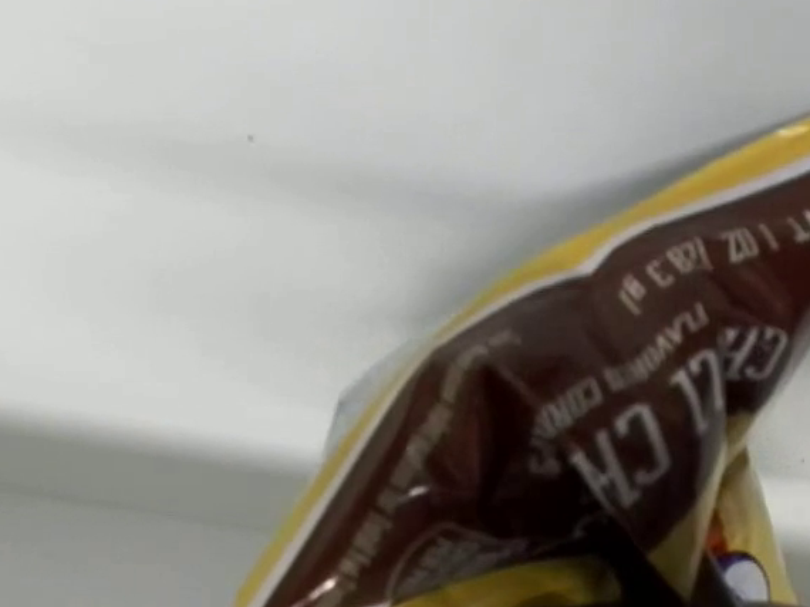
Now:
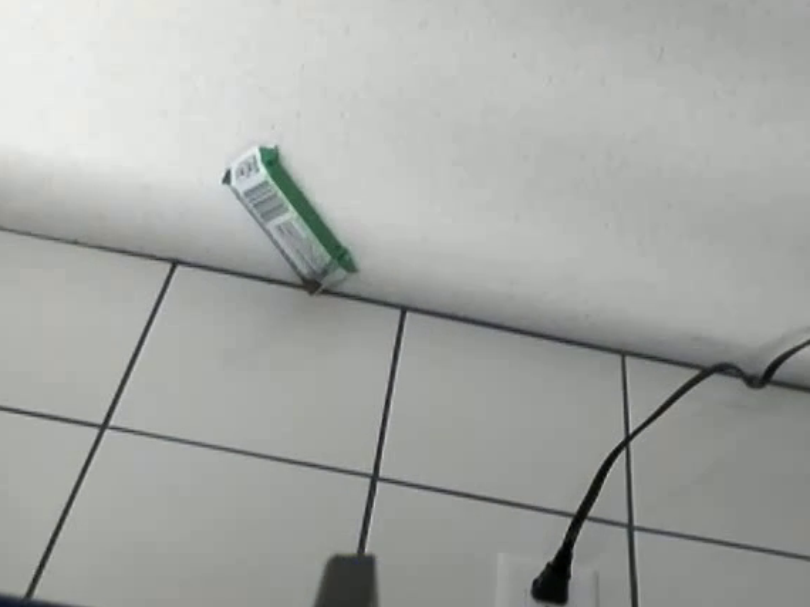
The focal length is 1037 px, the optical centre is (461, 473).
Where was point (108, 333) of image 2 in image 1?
out of view
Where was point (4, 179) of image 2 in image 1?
out of view
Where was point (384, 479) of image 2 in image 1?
out of view
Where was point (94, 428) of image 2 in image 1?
out of view
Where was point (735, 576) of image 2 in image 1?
out of view
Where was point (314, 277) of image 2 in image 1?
out of view
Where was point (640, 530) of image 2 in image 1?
out of view
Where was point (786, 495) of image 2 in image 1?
out of view
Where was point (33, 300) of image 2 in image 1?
out of view
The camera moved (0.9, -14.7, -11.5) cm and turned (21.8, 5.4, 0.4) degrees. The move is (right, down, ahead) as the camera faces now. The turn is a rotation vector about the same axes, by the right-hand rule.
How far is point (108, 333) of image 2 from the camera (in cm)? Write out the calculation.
In image 1: out of view, so can't triangulate
Depth by eye ≈ 83.5 cm
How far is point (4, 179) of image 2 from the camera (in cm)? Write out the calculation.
In image 1: out of view, so can't triangulate
Depth by eye ≈ 85.9 cm
